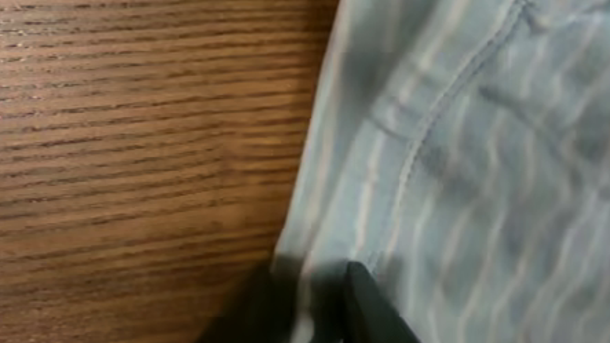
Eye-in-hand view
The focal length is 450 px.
Determine the axial distance between the fingertips and the striped cloth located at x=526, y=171. Measure in mm.
25 millimeters
Tell me whether the striped cloth is left or right of the end effector.
Right
in gripper frame, up/down to the striped cloth, in mm?
13 millimeters up
